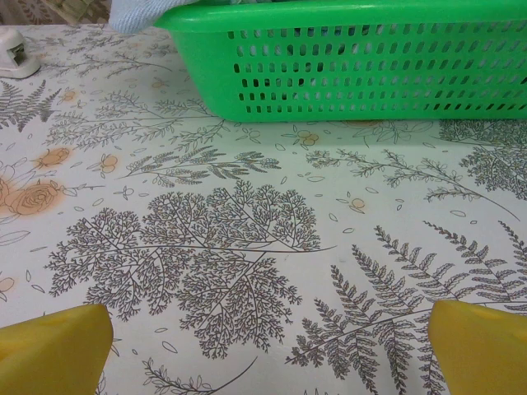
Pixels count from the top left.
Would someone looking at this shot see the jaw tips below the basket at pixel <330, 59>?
yes
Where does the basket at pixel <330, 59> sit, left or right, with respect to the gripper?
right
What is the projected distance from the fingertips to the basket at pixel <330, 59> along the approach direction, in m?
~0.131 metres
